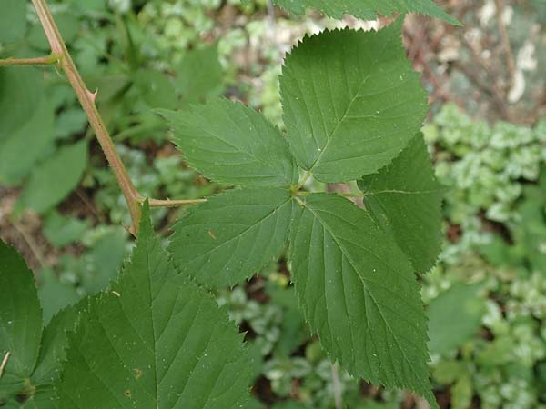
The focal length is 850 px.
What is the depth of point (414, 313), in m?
0.353
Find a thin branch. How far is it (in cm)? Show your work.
Location: (172, 203)
Edges: (139, 201), (206, 201)
Apparent span = 206 - 139 = 67 px
Actual span ~ 2.8 cm
Distance = focal length * actual span / apparent span = 850 * 2.8 / 67 = 35.5 cm
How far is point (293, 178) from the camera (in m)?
0.371
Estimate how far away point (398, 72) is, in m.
0.376
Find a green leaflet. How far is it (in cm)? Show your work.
Location: (349, 101)
Edges: (322, 181), (399, 19)
Apparent span = sqrt((399 - 322)**2 + (181 - 19)**2) = 179 px
Actual span ~ 7.9 cm
Distance = focal length * actual span / apparent span = 850 * 7.9 / 179 = 37.5 cm
